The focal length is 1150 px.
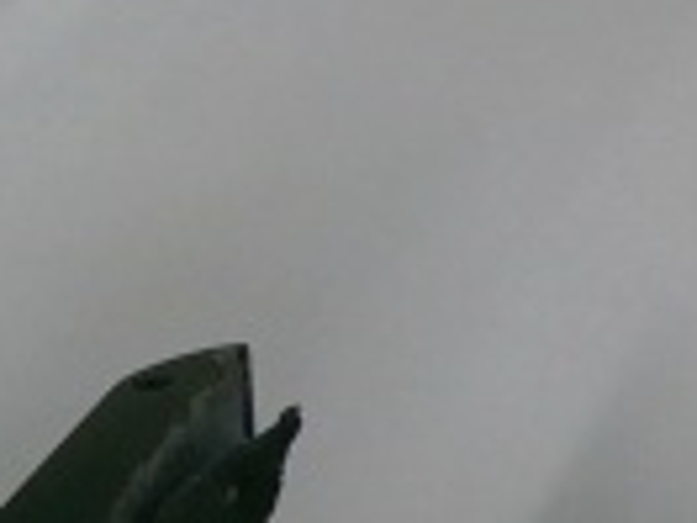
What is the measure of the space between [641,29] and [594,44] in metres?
0.011

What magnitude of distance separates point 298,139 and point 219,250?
27 mm

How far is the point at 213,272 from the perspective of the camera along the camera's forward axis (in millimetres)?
198

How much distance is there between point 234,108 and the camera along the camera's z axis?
21.8 cm

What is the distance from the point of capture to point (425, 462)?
178 mm

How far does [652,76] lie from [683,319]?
0.056 m

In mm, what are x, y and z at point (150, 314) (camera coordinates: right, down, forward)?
(-31, 9, 194)

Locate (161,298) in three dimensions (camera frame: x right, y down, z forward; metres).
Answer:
(-0.030, 0.006, 0.195)

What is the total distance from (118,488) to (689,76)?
6.90 inches

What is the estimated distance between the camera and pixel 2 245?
201mm

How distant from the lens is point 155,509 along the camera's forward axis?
3.13 inches

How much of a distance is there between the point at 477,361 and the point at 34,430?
0.070 m

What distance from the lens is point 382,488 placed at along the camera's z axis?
0.576 ft

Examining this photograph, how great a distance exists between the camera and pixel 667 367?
0.187 m

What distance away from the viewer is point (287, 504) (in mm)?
174

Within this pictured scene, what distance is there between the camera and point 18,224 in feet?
0.667

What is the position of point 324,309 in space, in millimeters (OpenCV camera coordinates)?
(-3, 8, 194)

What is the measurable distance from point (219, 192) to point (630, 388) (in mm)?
79
